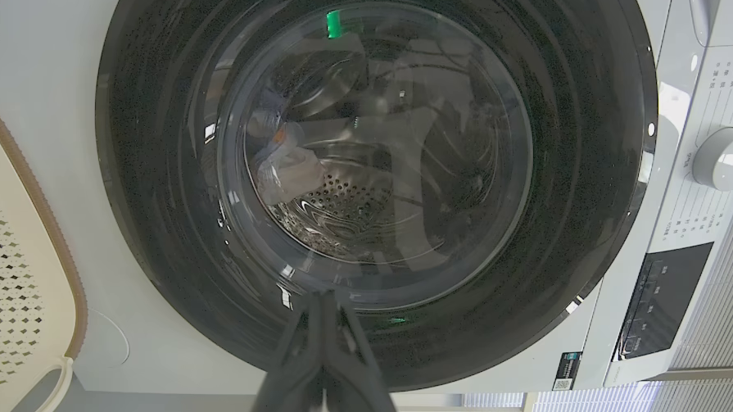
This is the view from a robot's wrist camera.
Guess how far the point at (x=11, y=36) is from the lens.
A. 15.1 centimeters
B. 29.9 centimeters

B. 29.9 centimeters

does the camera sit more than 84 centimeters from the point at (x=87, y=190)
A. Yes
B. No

B. No

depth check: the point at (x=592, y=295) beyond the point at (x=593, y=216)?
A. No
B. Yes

B. Yes

